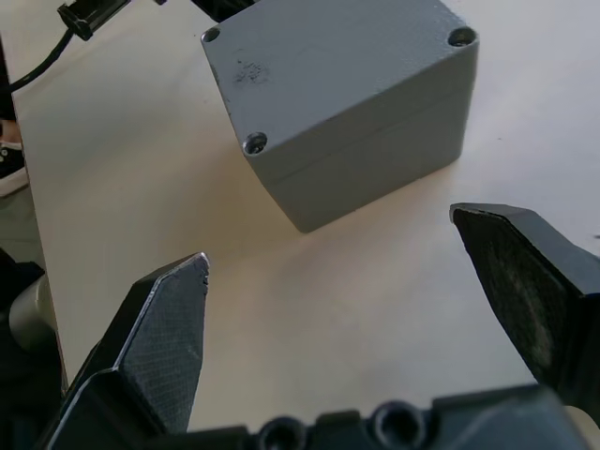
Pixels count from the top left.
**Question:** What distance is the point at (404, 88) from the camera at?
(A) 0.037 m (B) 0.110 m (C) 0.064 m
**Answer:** B

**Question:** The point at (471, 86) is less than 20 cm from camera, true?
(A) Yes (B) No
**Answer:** A

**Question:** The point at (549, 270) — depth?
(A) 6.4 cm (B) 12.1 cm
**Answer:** A

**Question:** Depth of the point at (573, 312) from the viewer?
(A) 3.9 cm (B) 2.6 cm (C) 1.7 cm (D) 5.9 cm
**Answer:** D

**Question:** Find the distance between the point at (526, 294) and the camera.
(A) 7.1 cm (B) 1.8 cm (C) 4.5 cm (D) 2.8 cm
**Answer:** A

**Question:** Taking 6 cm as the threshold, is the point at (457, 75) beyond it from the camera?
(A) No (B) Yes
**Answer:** B

